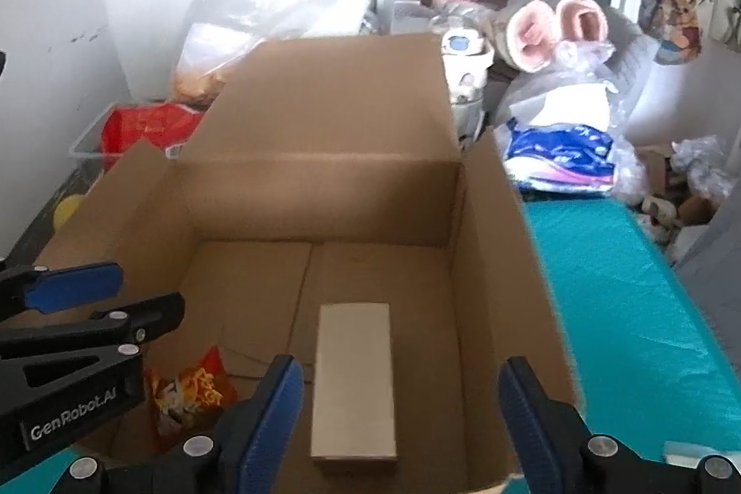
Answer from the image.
What's the minimum gripper opening that fits around the plain long carton near <355, 381> (millimetres)? Roughly is fine. Don't use digits.
=> Forty-four millimetres.
Using depth, how far is the teal table cover near <626, 306> from the blue-and-white pack near <557, 153> (millimetres)? Roughly is fine. Don't use digits.
=> One hundred ninety-six millimetres.
Which one is closer to the lens, the bulging plastic bag near <247, 15> or the teal table cover near <626, 306>, in this image?
=> The teal table cover.
